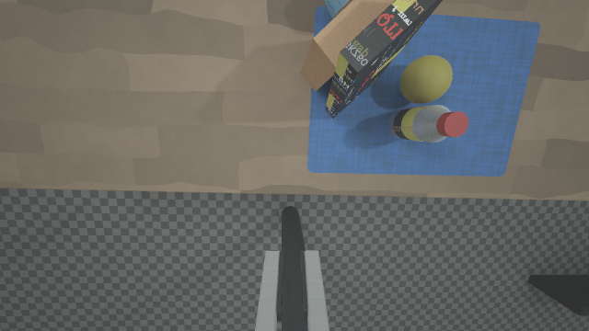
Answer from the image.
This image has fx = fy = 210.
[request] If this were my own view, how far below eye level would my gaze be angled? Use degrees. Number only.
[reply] 78
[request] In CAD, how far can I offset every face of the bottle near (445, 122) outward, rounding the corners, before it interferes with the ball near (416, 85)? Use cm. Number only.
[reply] 0.6
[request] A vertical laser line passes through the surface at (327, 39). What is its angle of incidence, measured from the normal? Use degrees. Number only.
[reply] 0
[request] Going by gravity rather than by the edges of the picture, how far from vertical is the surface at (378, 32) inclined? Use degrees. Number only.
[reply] 77
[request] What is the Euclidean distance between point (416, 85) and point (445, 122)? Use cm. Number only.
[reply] 7.8
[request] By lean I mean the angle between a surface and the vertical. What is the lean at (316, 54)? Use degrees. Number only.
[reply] 0
